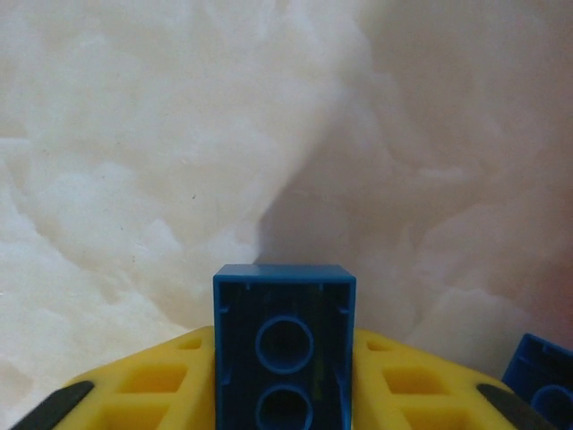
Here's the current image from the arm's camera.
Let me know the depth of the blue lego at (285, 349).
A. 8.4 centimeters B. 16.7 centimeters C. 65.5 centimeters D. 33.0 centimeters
A.
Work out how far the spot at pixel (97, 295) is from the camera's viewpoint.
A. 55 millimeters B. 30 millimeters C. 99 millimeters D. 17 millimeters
C.
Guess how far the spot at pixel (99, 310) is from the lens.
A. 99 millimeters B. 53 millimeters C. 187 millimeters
A.
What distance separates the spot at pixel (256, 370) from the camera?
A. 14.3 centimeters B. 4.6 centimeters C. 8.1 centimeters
C.
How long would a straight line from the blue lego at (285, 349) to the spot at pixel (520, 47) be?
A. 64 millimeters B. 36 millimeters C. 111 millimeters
C.
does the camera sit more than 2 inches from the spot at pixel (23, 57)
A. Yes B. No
A.
